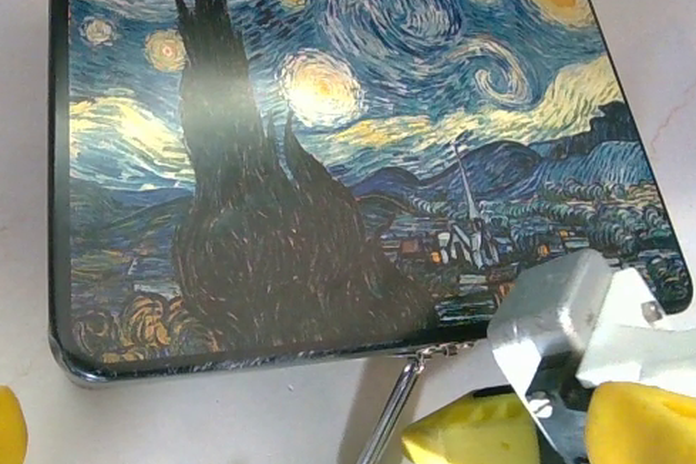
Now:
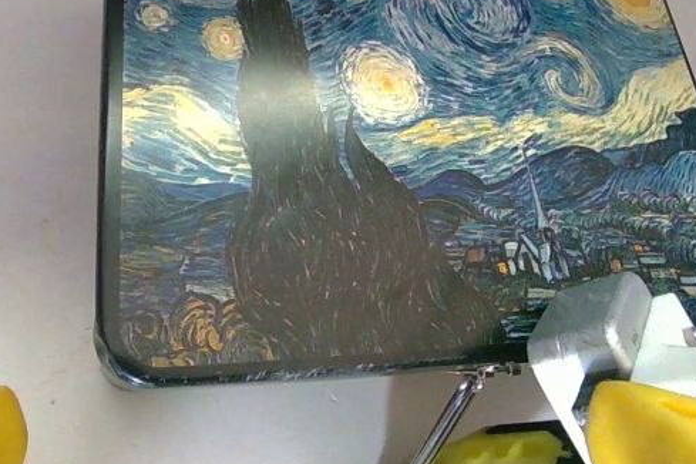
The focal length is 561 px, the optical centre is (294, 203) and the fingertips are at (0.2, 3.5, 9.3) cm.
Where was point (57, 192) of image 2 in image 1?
[11, 201]
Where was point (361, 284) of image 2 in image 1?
[301, 278]
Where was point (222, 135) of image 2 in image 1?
[166, 143]
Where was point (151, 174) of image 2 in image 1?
[98, 182]
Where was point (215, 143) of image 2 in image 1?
[159, 150]
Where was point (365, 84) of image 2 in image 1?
[303, 89]
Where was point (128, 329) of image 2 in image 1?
[80, 328]
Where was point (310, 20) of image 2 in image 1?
[250, 30]
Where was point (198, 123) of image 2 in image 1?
[143, 132]
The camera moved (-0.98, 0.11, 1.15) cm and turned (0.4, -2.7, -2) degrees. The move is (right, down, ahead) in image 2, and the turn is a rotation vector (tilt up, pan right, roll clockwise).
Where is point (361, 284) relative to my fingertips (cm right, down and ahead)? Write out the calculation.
Same point in image 1: (301, 278)
Lens distortion: small
Corrected for the turn = (301, 278) rotated by (-0.4, 2.7, 2) degrees = (325, 283)
Disparity in x = 325 − 361 = -36 px
Pixels from centre = 325 − 294 = 31 px
Depth = (focal length × move right − pixels from centre × move ahead) / disparity = (561 × (-0.98) − 31 × 1.15) / (-36) = (-549.78 − 35.65) / (-36) = -585.43 / (-36) = 16.3 cm
Right of the camera = (x − centre x) × depth / focal length = (361 − 294) × 16.3 / 561 = 1.9 cm
Down from the camera = (y − centre y) × depth / focal length = (284 − 203) × 16.3 / 561 = 2.4 cm
From the fingertips = (right, down, depth) − fingertips = (1.9, 2.4, 16.3) − (0.2, 3.5, 9.3) = (1.7, -1.1, 7.0) cm
Between the fingers? no
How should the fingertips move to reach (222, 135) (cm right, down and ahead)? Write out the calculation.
Same point in image 1: (166, 143)
Lens distortion: small
Corrected for the turn = (166, 143) rotated by (-0.4, 2.7, 2) degrees = (196, 144)
Disparity in x = 196 − 222 = -26 px
Pixels from centre = 196 − 294 = -98 px
Depth = (focal length × move right − pixels from centre × move ahead) / disparity = (561 × (-0.98) − (-98) × 1.15) / (-26) = (-549.78 − (-112.7)) / (-26) = -437.08 / (-26) = 16.8 cm
Right of the camera = (x − centre x) × depth / focal length = (222 − 294) × 16.8 / 561 = -2.2 cm
Down from the camera = (y − centre y) × depth / focal length = (135 − 203) × 16.8 / 561 = -2.0 cm
From the fingertips = (right, down, depth) − fingertips = (-2.2, -2.0, 16.8) − (0.2, 3.5, 9.3) = (-2.4, -5.5, 7.5) cm
Between the fingers? no
